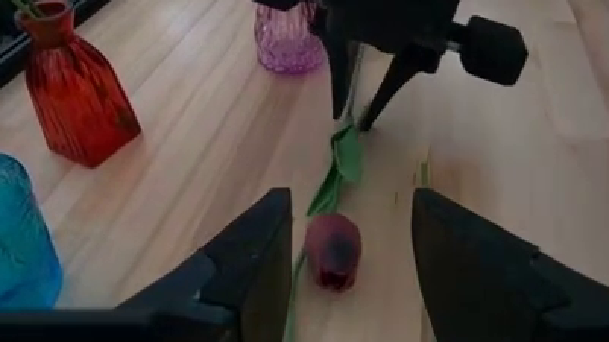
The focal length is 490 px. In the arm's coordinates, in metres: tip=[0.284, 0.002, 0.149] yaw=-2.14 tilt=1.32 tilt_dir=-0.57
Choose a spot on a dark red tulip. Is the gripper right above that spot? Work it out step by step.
Dark red tulip: pixel (331, 245)
Where the gripper would land: below the image
Offset right in the image ≈ -0.001 m
Offset up in the image ≈ 0.102 m
Image right, in the arm's axes = (cos(yaw), sin(yaw)) = (cos(-2.14), sin(-2.14)) = (-0.539, -0.842)
Image up, in the arm's axes = (-sin(yaw), cos(yaw)) = (0.842, -0.539)
Move = offset right × image right + offset up × image up = -0.001 × (-0.539, -0.842) + 0.102 × (0.842, -0.539) = (0.086, -0.054) m
Goal = tip + move = (0.284, 0.002) + (0.086, -0.054) = (0.370, -0.052) m
Distance to move = √(0.086² + (-0.054)²) = 0.102 m
Lined up (within 0.02 m)? 0.102 ≥ 0.02, so no
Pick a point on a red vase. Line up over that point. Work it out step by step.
Red vase: pixel (88, 122)
Where the gripper would land: below the image
Offset right in the image ≈ -0.171 m
Offset up in the image ≈ 0.211 m
Image right, in the arm's axes = (cos(yaw), sin(yaw)) = (cos(-2.14), sin(-2.14)) = (-0.539, -0.842)
Image up, in the arm's axes = (-sin(yaw), cos(yaw)) = (0.842, -0.539)
Move = offset right × image right + offset up × image up = -0.171 × (-0.539, -0.842) + 0.211 × (0.842, -0.539) = (0.270, 0.030) m
Goal = tip + move = (0.284, 0.002) + (0.270, 0.030) = (0.554, 0.032) m
Distance to move = √(0.270² + 0.030²) = 0.272 m
Already lined up (within 0.02 m)? 0.272 ≥ 0.02, so no
